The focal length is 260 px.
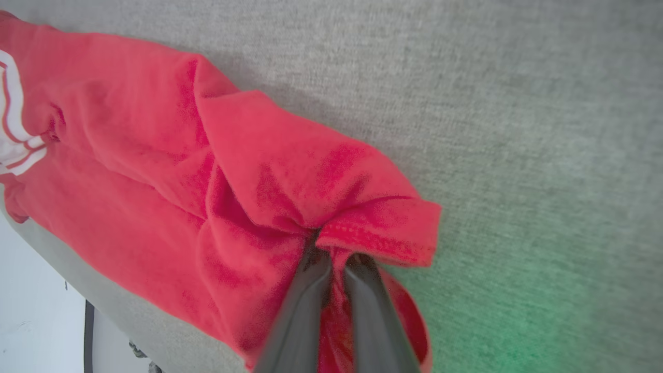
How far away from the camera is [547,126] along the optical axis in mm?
72

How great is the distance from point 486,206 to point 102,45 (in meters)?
0.219

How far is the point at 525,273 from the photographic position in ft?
0.249

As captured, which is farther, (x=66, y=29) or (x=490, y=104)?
(x=66, y=29)

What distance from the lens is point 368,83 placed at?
0.303 feet

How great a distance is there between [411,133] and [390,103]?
13 mm

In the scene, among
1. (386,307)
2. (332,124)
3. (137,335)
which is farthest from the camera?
(137,335)

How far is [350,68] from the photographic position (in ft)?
0.310

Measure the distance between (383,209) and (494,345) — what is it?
5.9 cm

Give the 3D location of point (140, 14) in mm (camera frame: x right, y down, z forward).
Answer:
(-114, -100, 146)

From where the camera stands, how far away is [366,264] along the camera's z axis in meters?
0.078

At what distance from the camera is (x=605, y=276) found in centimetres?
6.8

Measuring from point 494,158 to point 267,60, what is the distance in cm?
9.5

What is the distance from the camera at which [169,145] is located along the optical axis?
4.87 inches

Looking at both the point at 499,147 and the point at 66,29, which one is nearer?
the point at 499,147

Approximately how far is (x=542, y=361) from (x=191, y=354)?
183 mm

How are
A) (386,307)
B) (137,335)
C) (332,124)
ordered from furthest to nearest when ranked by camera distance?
(137,335)
(332,124)
(386,307)

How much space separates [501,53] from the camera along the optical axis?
3.00 inches

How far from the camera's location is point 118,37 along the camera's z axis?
147 mm

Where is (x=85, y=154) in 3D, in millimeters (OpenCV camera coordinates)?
(-163, -19, 163)

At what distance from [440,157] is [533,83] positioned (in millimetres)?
33

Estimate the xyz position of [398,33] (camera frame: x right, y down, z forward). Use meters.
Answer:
(0.023, -0.052, 0.088)
